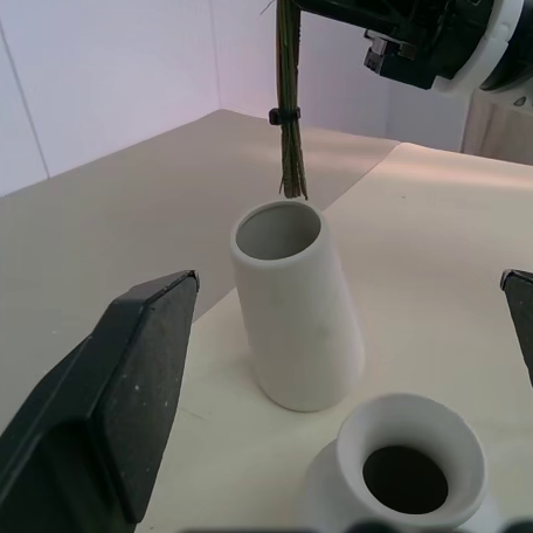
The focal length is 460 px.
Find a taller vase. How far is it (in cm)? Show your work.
Pixel: (306, 345)
Opposite edges: (271, 202), (322, 409)
Apparent size = √((322 - 271)² + (409 - 202)²) = 213 px
Actual size ≈ 14.0 cm
Depth = focal length × actual size / apparent size = 460 × 14.0 / 213 = 30.2 cm
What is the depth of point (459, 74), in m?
0.213
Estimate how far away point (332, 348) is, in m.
0.289
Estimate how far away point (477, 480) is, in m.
0.137
